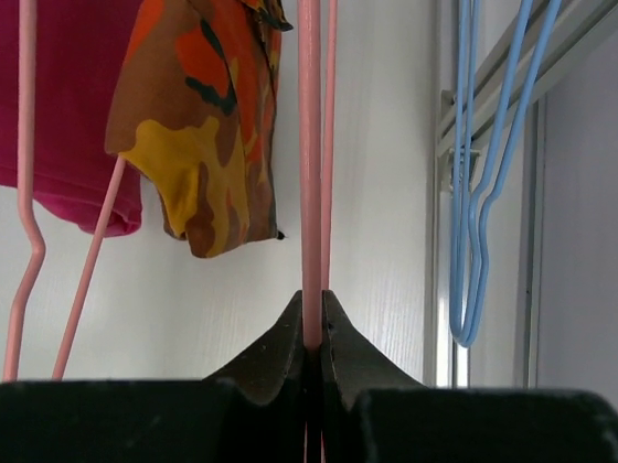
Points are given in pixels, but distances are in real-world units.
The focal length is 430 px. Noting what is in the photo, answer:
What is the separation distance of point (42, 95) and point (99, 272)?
0.890ft

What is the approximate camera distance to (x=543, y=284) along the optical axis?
0.519 metres

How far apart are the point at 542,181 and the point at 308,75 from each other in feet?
1.724

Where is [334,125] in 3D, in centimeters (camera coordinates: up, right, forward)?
(13.3, 3.3, 54.3)

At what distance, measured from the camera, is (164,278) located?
525 mm

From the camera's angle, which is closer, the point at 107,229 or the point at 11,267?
the point at 107,229

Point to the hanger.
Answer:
(311, 137)

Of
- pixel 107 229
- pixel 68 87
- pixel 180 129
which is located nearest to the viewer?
pixel 180 129

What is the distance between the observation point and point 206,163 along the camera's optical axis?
0.861 feet

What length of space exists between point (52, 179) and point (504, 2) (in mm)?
575

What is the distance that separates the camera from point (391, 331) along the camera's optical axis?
0.508m

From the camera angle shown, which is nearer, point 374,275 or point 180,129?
point 180,129

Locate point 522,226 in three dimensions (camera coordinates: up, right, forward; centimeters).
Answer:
(0.6, 26.3, 52.2)

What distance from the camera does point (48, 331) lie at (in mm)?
522

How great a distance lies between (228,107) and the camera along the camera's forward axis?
30.4cm

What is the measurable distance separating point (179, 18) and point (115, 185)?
0.347ft

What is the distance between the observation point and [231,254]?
0.527 metres

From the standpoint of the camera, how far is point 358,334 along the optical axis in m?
0.101
